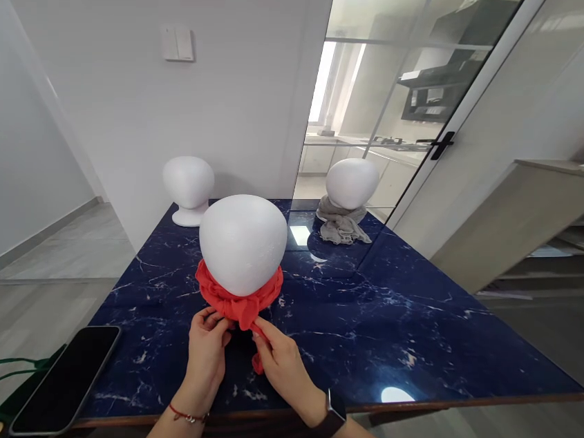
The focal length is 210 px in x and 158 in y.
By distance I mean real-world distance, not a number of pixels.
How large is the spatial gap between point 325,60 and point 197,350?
392.6cm

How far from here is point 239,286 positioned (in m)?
0.336

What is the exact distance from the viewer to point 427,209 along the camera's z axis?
1.460 metres

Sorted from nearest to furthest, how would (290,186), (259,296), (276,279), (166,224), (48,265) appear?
(259,296) → (276,279) → (166,224) → (290,186) → (48,265)

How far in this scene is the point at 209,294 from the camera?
0.386 meters

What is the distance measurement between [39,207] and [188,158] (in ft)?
6.197

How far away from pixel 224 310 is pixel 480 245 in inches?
56.85

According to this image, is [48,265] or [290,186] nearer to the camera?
[290,186]

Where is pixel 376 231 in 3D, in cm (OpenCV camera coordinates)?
(27.5, 5.4, 79.2)

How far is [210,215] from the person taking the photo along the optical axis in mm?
351

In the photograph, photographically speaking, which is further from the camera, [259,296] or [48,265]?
[48,265]

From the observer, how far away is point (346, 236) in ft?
2.350

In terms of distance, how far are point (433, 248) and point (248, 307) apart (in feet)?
5.011

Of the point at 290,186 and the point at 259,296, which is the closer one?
the point at 259,296

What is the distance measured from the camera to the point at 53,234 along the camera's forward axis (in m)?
1.551

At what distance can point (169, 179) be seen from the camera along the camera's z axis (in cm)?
58.8

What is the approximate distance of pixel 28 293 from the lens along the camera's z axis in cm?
104.6

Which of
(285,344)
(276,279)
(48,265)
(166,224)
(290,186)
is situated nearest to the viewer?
(285,344)

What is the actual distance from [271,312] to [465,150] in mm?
1346

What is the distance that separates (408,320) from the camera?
49.2 cm

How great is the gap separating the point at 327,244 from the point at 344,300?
0.728 ft

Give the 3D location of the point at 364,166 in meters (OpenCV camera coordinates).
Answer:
(0.213, -0.209, 0.688)

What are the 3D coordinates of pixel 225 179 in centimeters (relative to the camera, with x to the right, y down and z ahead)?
(-26.0, -20.7, 80.0)
